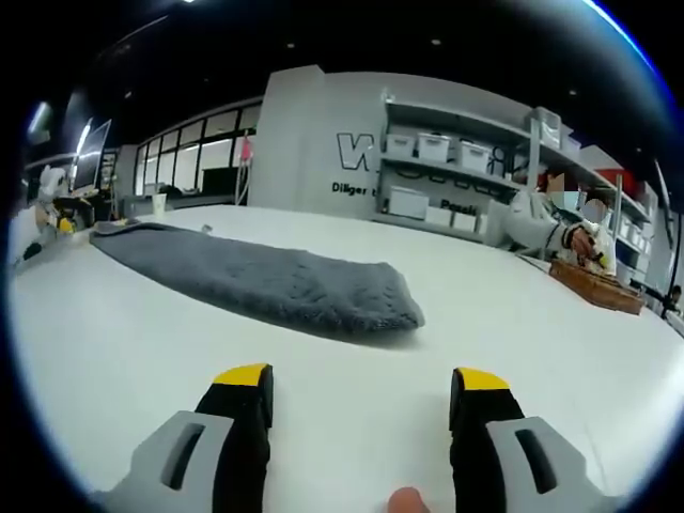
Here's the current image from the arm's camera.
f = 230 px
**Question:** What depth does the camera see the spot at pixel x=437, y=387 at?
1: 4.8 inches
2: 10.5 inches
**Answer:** 1

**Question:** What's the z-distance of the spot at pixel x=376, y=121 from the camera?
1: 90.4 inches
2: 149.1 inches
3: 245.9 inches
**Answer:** 1

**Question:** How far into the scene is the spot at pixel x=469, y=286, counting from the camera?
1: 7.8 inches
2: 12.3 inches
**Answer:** 2

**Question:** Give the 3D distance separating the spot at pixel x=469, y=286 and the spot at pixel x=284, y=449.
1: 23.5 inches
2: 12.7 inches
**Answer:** 2

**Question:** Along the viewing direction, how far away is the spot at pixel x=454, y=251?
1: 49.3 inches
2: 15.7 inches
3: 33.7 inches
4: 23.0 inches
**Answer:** 4

